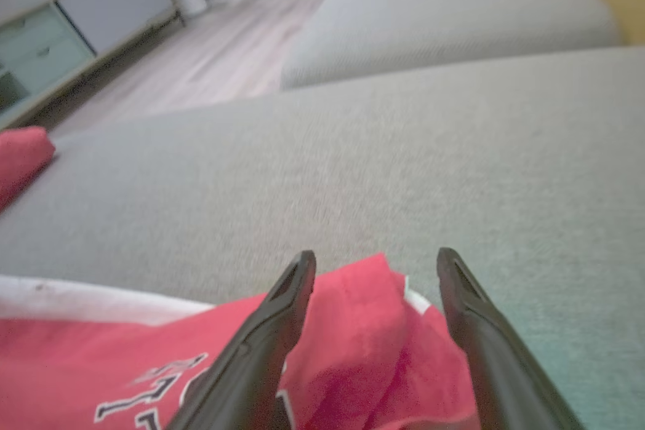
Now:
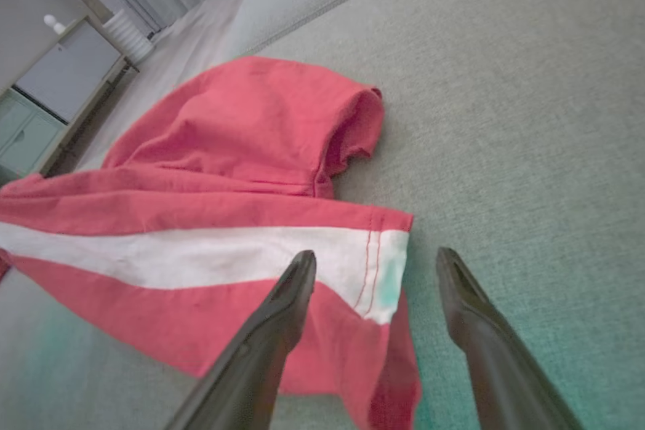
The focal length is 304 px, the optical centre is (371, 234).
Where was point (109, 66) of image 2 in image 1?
[158, 11]
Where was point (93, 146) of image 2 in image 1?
[114, 85]
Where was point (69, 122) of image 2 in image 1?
[99, 54]
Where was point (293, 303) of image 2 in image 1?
on the gripper
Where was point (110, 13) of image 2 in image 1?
out of view
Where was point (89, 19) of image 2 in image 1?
out of view
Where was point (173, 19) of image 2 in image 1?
out of view
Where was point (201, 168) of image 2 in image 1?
hidden
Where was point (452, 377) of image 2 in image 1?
out of view
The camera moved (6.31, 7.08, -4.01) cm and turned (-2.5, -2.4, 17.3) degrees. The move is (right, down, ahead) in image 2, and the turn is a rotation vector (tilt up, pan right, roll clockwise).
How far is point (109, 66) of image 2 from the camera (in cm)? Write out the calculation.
Match in image 1: (158, 11)
Lens distortion: too large to triangulate
Depth by eye ≈ 221.2 cm
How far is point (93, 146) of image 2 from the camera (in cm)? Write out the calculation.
Match in image 1: (114, 85)
Lens distortion: too large to triangulate
Depth by eye ≈ 192.0 cm
